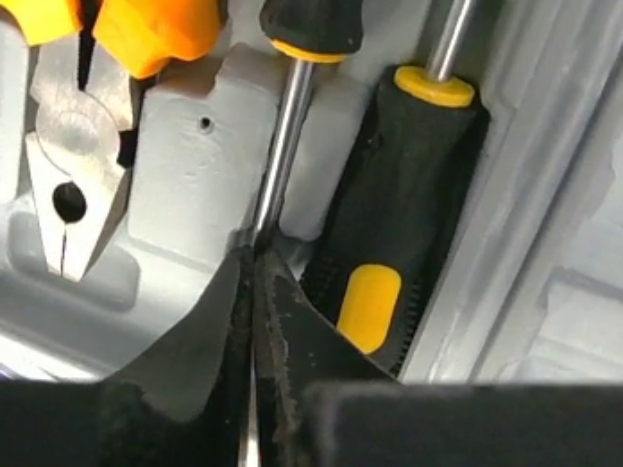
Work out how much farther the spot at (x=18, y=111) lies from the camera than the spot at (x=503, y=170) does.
Around 0.8 inches.
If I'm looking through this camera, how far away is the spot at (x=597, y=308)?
Around 6.0 inches.
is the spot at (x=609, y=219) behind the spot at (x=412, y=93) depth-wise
Yes.
